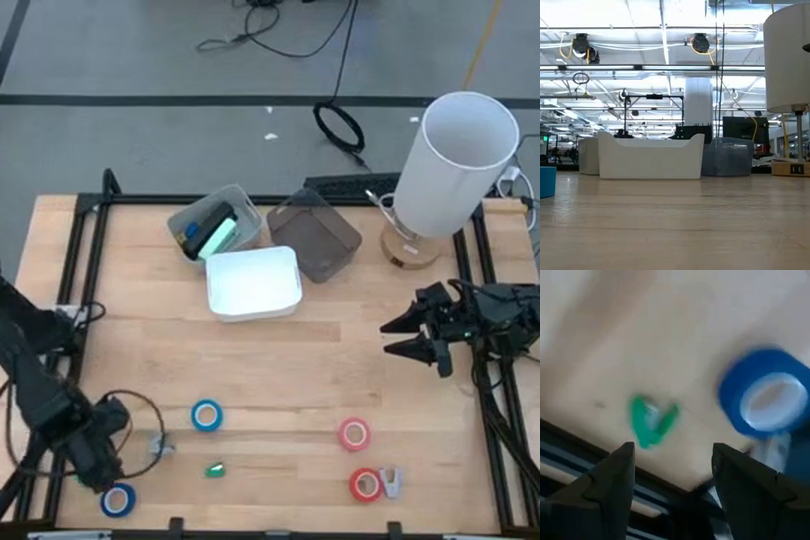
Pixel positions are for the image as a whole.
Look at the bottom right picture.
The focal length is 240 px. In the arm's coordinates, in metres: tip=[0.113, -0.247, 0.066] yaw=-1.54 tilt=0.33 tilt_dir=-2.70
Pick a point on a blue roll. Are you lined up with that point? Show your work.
Blue roll: pixel (769, 392)
Where the gripper would land: (649, 371)
Offset right in the picture ≈ 0.077 m
Offset up in the picture ≈ -0.008 m
Picture right, in the arm's axes = (cos(yaw), sin(yaw)) = (cos(-1.54), sin(-1.54)) = (0.031, -1.000)
Picture up, in the arm's axes = (-sin(yaw), cos(yaw)) = (1.000, 0.031)
Move = offset right * picture right + offset up * picture up = 0.077 * (0.031, -1.000) + (-0.008) * (1.000, 0.031) = (-0.006, -0.077) m
New position = tip + move = (0.113, -0.247) + (-0.006, -0.077) = (0.107, -0.324) m
Length of the move = sqrt((-0.006)^2 + (-0.077)^2) = 0.077 m
Lined up (within 0.02 m)? 0.077 >= 0.02, so no
